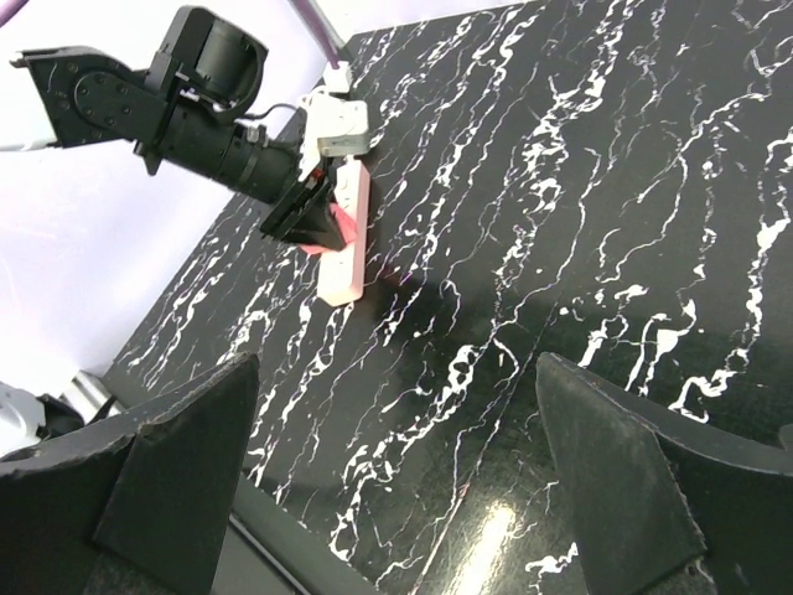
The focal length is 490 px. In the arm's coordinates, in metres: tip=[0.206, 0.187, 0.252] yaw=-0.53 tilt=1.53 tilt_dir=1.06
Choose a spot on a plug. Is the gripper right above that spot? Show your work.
Plug: pixel (346, 228)
Going straight down, the gripper lands at: (577, 524)
Gap right in the image ≈ -0.167 m
Gap up in the image ≈ 0.308 m
Image right, in the arm's axes = (cos(yaw), sin(yaw)) = (cos(-0.53), sin(-0.53)) = (0.863, -0.506)
Image up, in the arm's axes = (-sin(yaw), cos(yaw)) = (0.506, 0.863)
Move = gap right × image right + gap up × image up = -0.167 × (0.863, -0.506) + 0.308 × (0.506, 0.863) = (0.012, 0.350) m
Target = tip + move = (0.206, 0.187) + (0.012, 0.350) = (0.218, 0.537) m
Length of the move = √(0.012² + 0.350²) = 0.350 m
Lined up (within 0.02 m)? 0.350 ≥ 0.02, so no
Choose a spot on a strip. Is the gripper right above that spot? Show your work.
Strip: pixel (345, 267)
Going straight down, the gripper lands at: (577, 524)
Gap right in the image ≈ -0.176 m
Gap up in the image ≈ 0.269 m
Image right, in the arm's axes = (cos(yaw), sin(yaw)) = (cos(-0.53), sin(-0.53)) = (0.863, -0.506)
Image up, in the arm's axes = (-sin(yaw), cos(yaw)) = (0.506, 0.863)
Move = gap right × image right + gap up × image up = -0.176 × (0.863, -0.506) + 0.269 × (0.506, 0.863) = (-0.016, 0.321) m
Target = tip + move = (0.206, 0.187) + (-0.016, 0.321) = (0.190, 0.508) m
Length of the move = √((-0.016)² + 0.321²) = 0.321 m
Lined up (within 0.02 m)? 0.321 ≥ 0.02, so no
